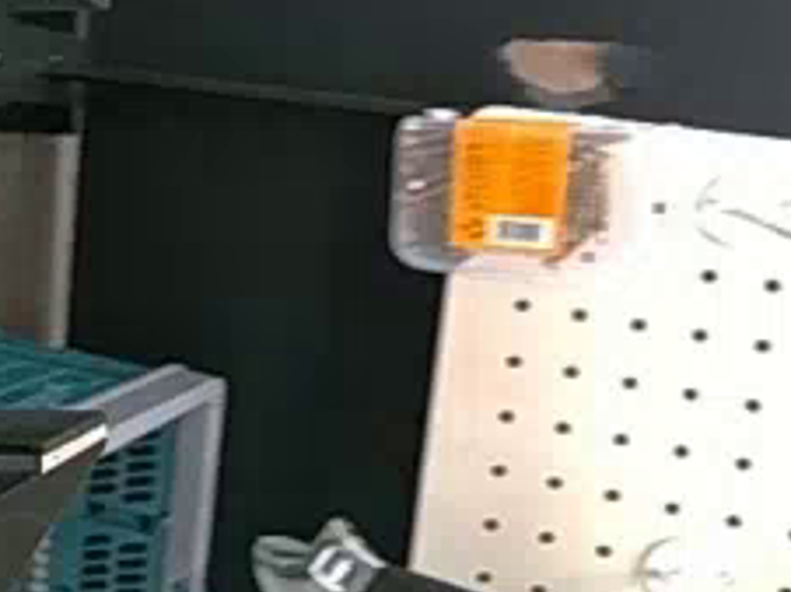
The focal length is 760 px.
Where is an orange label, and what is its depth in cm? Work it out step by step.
Location: (509, 183)
Endpoints: (512, 120), (512, 250)
Size in the image = 250 - 120 = 130 px
Real size ≈ 5.0 cm
Distance = focal length · real size / size in the image = 760 · 5.0 / 130 = 29.2 cm
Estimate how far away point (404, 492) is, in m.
0.433
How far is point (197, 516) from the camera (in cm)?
41.2
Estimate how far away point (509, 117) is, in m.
0.346
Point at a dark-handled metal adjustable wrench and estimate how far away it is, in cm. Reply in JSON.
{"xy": [334, 569], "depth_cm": 31.5}
